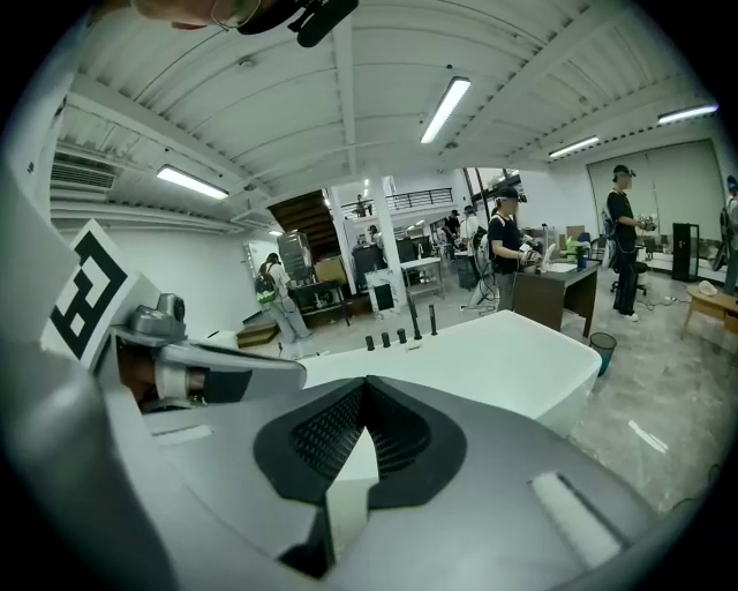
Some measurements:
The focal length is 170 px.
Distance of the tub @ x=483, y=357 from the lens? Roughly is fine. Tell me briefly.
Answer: Maybe 0.8 metres.
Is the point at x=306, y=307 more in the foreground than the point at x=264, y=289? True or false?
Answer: False.
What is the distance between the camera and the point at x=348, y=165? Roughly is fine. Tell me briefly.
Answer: 2.9 metres or so.
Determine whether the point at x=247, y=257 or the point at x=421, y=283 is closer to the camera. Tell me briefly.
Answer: Going with the point at x=421, y=283.
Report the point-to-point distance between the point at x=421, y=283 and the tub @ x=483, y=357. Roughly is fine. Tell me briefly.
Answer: Looks like 2.9 metres.
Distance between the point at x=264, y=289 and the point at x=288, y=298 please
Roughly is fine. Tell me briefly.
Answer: Straight line: 0.4 metres.
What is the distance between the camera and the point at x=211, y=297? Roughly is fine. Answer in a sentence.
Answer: I'd estimate 2.8 metres.
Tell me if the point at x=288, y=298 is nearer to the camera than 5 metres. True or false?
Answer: True.
